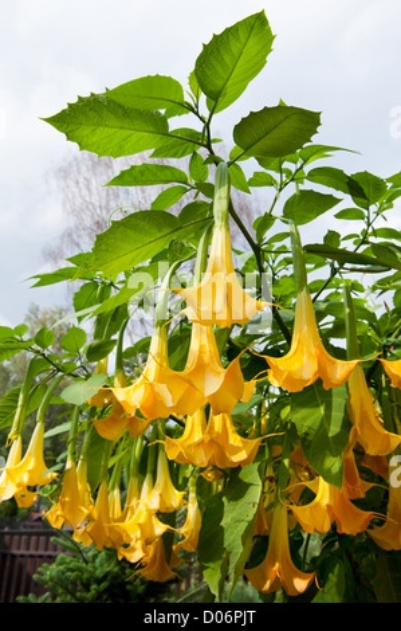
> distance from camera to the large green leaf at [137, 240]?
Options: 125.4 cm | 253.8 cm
125.4 cm
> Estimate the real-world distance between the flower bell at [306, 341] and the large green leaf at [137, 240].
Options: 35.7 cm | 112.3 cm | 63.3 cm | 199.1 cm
35.7 cm
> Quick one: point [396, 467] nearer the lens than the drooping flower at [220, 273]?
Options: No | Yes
No
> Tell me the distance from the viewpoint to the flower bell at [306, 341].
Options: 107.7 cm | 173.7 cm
107.7 cm
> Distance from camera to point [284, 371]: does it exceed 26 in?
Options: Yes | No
Yes
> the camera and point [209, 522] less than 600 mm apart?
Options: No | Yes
No
